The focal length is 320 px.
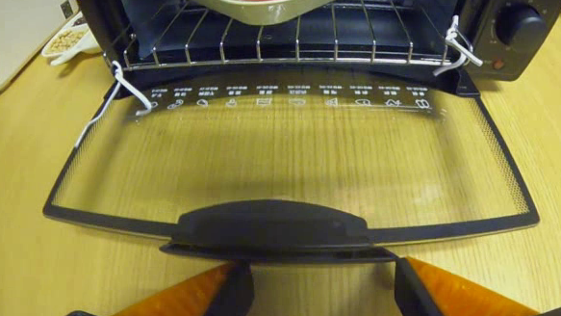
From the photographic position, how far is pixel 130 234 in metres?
0.18

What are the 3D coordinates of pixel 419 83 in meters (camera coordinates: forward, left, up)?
(0.225, -0.109, 0.067)

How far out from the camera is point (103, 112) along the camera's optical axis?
22.7cm

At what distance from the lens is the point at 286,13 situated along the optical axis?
7.18 inches

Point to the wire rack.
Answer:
[273, 41]

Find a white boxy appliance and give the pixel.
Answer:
(6, 16)

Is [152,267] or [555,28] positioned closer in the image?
[152,267]

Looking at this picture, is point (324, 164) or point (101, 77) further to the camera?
point (101, 77)

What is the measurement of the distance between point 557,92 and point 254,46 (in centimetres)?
30.5

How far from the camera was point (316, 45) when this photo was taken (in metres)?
0.22

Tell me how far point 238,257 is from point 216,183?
0.06m

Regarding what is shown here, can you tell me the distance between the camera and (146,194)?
195 mm

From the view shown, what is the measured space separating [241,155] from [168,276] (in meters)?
0.10

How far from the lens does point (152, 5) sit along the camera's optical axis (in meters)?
0.23

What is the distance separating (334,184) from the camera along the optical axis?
0.19 metres

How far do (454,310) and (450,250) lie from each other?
8.1 cm

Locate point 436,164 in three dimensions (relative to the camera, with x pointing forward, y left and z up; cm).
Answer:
(19.2, -10.3, -0.6)

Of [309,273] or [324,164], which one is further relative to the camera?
[324,164]

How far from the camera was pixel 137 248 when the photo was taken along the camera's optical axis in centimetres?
17.6
